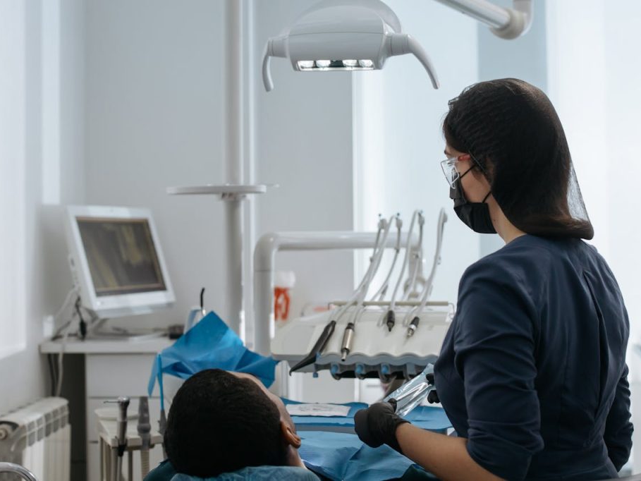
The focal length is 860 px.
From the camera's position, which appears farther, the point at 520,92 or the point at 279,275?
the point at 279,275

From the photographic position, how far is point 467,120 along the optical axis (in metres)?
1.23

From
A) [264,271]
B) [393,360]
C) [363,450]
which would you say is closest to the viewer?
[363,450]

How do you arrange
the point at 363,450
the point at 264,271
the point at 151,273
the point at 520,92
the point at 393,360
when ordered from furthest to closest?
1. the point at 151,273
2. the point at 264,271
3. the point at 393,360
4. the point at 363,450
5. the point at 520,92

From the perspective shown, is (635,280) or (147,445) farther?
(635,280)

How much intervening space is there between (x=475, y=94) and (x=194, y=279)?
2.60 metres

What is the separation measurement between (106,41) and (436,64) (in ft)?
4.72

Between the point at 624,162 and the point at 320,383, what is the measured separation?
164 centimetres

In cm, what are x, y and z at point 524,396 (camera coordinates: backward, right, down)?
(-106, 25, 19)

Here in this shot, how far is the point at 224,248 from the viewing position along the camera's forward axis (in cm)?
228

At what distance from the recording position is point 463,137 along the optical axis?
1.23 m

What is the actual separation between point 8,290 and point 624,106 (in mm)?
2646

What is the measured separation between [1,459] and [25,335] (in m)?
0.51

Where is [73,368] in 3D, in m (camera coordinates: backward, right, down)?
(-3.44, -0.99, 0.51)

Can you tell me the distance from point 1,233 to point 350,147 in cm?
152

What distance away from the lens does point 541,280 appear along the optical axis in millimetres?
1111

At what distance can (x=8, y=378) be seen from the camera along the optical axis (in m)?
2.94

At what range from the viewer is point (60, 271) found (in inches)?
133

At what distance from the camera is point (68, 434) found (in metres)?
3.15

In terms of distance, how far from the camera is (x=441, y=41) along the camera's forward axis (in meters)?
3.79

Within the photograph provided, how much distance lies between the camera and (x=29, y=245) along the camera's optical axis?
3.12m

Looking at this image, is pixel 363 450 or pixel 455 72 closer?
pixel 363 450

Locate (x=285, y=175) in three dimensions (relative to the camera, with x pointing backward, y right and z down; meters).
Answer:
(-3.77, -0.15, -0.28)
